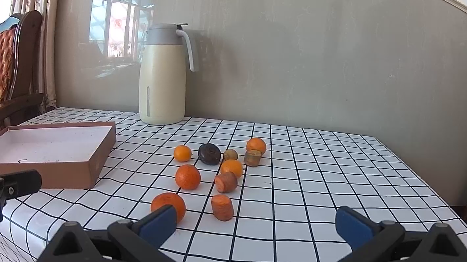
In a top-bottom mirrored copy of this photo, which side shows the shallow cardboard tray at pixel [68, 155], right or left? Left.
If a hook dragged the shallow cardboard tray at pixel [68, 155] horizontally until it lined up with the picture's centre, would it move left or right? Right.
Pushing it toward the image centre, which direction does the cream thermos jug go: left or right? Right.
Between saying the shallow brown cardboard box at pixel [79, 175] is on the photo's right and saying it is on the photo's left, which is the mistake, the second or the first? The first.
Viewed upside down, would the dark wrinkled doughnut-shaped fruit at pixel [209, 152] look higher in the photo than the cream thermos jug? Yes.
